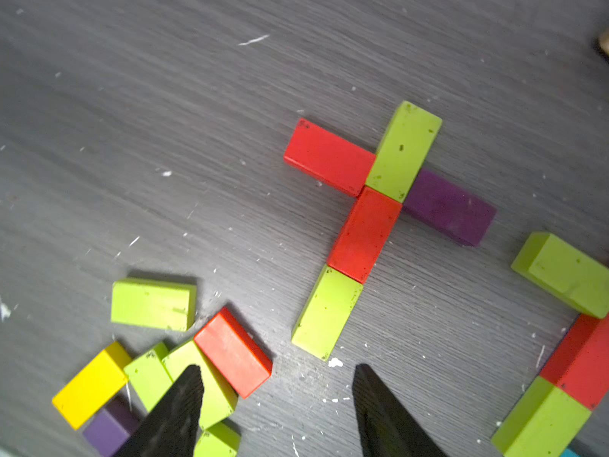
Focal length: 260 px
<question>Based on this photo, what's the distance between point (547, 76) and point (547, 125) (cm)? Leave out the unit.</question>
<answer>3.2</answer>
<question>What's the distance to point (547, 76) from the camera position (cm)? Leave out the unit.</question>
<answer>19.8</answer>
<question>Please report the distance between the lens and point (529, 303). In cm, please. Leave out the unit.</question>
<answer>20.2</answer>
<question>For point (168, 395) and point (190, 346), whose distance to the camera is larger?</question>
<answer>point (190, 346)</answer>
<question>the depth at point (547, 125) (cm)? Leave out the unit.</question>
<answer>19.9</answer>
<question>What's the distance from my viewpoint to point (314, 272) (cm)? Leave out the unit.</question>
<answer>19.8</answer>
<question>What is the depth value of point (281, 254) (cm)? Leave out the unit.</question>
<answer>19.7</answer>
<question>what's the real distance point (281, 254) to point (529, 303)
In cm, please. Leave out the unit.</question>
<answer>18.4</answer>
